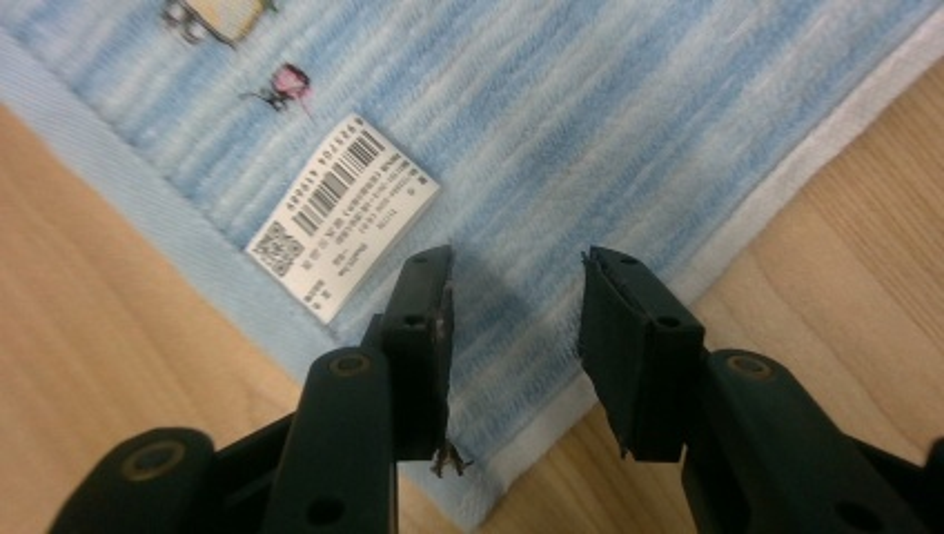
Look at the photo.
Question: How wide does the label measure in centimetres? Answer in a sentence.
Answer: Measured across, the label comes to 2.8 centimetres.

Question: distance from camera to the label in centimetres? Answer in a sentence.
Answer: Looking through the camera, the label is about 11.8 centimetres away.

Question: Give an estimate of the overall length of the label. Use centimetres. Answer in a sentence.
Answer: The actual length of the label is close to 4.3 centimetres.

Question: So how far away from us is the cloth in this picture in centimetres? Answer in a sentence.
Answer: The depth at the cloth is 11.7 centimetres.

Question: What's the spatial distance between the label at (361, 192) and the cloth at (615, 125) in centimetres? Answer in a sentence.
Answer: The distance of the label at (361, 192) from the cloth at (615, 125) is about 6.3 centimetres.

